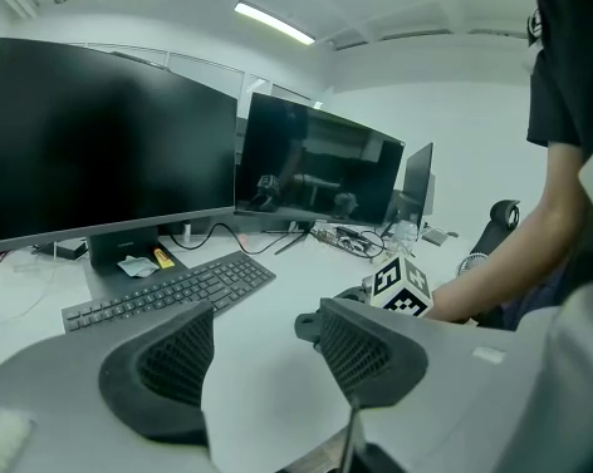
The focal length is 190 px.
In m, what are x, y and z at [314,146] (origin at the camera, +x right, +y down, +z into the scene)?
(0.062, -0.280, 0.550)

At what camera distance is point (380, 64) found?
7.709ft

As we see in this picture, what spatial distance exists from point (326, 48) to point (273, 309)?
464.0 centimetres

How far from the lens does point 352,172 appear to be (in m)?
0.64

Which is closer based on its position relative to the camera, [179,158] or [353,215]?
[179,158]

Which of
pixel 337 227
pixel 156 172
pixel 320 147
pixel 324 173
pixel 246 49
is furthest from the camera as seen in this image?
pixel 246 49

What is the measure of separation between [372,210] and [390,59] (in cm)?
338.7

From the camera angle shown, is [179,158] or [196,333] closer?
[196,333]

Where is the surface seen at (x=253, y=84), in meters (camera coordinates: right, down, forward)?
(-0.644, -2.448, 2.405)

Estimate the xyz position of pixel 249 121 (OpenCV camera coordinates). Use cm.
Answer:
(-12.4, -31.7, 44.7)

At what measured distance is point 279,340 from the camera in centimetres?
31.3

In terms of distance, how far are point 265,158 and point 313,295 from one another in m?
0.39

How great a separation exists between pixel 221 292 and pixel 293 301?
0.15m

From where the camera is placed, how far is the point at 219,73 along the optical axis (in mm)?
2032

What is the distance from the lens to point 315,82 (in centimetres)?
299.6

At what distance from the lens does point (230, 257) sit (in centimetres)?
47.2

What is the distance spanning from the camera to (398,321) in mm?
84

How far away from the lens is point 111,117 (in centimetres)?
18.5

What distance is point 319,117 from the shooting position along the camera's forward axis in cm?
51.2

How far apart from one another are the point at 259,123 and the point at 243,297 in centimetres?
45.2

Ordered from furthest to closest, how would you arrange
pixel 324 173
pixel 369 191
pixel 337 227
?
pixel 337 227 > pixel 369 191 > pixel 324 173

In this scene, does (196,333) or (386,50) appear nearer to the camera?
(196,333)

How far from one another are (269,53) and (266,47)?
0.12m
